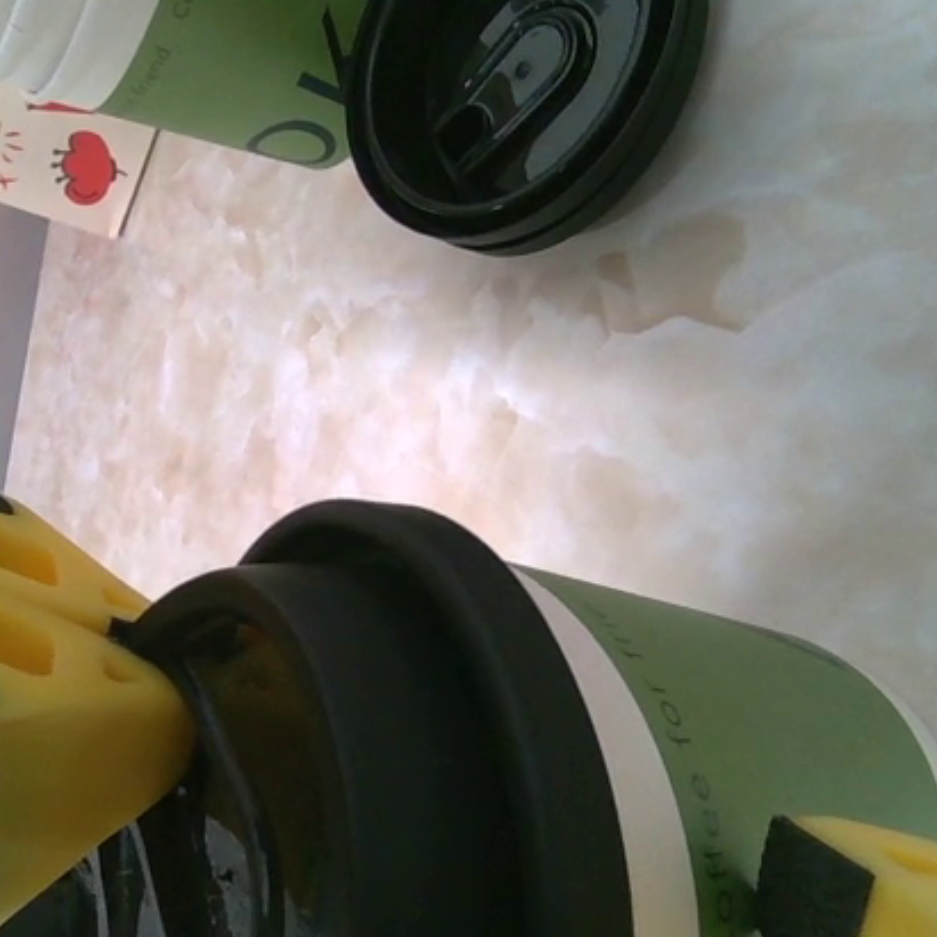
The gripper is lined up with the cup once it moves 4 centimeters to the right and 1 centimeter up.
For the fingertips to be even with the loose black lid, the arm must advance 18 centimeters.
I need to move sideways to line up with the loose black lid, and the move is 5 centimeters to the right.
